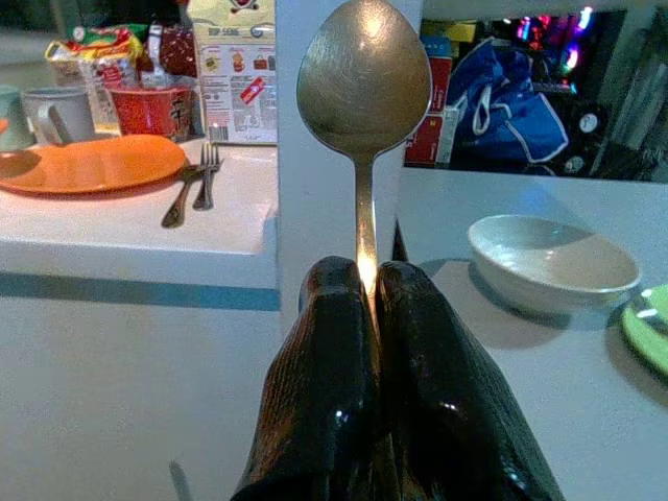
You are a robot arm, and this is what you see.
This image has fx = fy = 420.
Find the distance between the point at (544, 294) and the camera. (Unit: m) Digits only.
0.376
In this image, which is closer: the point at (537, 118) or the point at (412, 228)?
point at (412, 228)
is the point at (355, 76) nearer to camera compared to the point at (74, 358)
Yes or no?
yes
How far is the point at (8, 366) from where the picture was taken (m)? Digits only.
0.438
